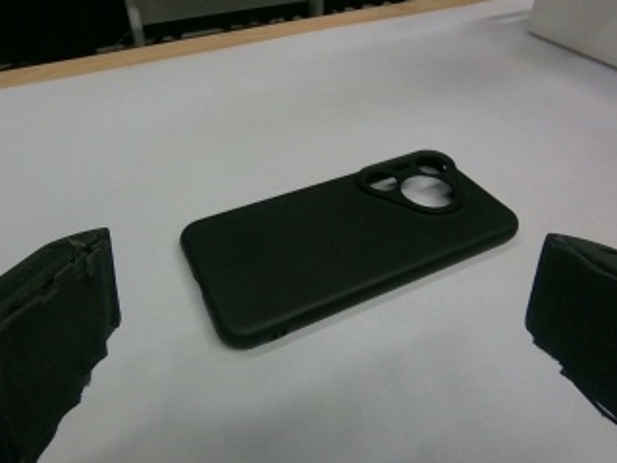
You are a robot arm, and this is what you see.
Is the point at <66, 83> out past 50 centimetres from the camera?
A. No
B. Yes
A.
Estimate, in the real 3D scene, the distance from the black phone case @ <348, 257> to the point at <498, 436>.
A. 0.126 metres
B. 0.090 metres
B.
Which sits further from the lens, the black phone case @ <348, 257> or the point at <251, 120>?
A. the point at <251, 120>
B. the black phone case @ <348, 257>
A.
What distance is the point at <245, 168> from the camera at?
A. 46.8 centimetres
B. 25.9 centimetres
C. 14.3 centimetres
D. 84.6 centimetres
B.
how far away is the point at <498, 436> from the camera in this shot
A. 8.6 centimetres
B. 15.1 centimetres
B.
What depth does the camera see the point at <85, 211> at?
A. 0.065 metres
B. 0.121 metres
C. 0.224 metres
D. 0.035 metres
C.
